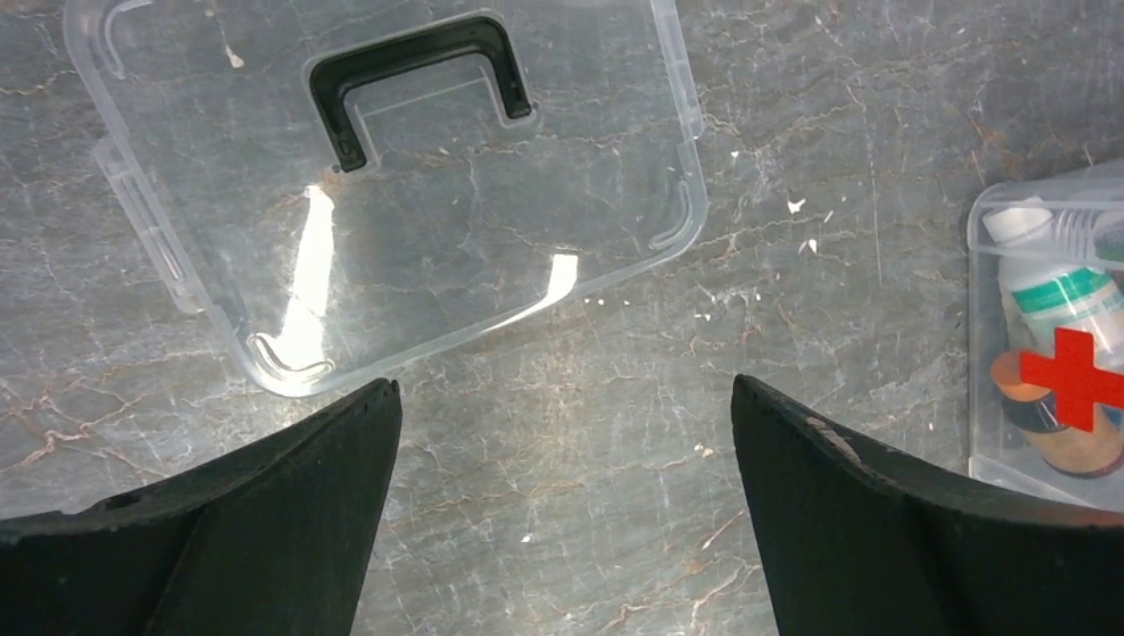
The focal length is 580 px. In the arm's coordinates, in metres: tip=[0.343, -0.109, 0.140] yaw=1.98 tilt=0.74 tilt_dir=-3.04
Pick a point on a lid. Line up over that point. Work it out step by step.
Lid: at (403, 168)
Where the gripper would land: (492, 311)
Offset right in the picture: about -0.037 m
Offset up in the picture: about 0.065 m
Picture right, in the arm's axes = (cos(yaw), sin(yaw)) = (cos(1.98), sin(1.98)) = (-0.398, 0.917)
Picture up, in the arm's axes = (-sin(yaw), cos(yaw)) = (-0.917, -0.398)
Move = offset right * picture right + offset up * picture up = -0.037 * (-0.398, 0.917) + 0.065 * (-0.917, -0.398) = (-0.045, -0.060) m
New position = tip + move = (0.343, -0.109) + (-0.045, -0.060) = (0.298, -0.169) m
Length of the move = sqrt((-0.045)^2 + (-0.060)^2) = 0.075 m
Lined up to begin with (within 0.02 m)? 0.075 >= 0.02, so no
